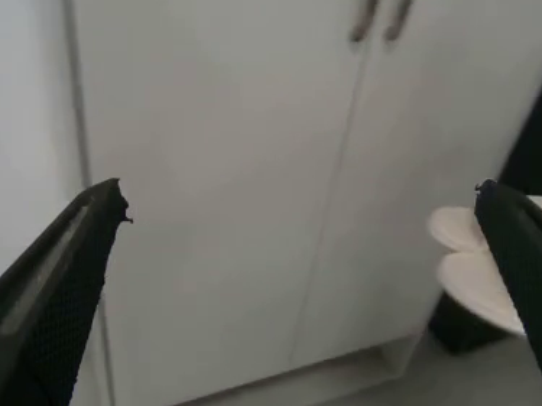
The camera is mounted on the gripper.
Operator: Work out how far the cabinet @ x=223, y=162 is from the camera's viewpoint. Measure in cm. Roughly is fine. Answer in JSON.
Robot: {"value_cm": 41}
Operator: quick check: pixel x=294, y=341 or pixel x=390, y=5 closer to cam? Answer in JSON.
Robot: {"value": "pixel x=390, y=5"}
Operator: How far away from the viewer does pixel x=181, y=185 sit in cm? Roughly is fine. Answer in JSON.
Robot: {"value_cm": 40}
